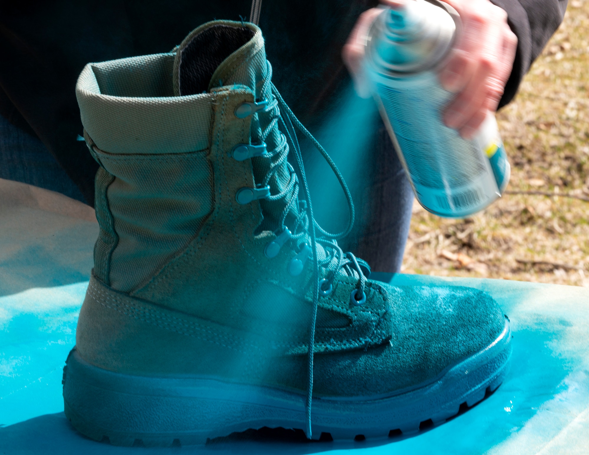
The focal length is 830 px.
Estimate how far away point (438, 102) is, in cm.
55.6
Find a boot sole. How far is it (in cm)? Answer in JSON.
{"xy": [261, 404], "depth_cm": 59.0}
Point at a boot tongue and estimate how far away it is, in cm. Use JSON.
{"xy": [241, 68], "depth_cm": 53.7}
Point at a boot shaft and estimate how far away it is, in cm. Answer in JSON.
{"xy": [175, 146], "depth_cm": 53.5}
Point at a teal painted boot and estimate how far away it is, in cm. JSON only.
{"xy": [243, 272], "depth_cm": 57.2}
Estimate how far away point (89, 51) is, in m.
0.789
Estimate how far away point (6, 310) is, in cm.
72.9
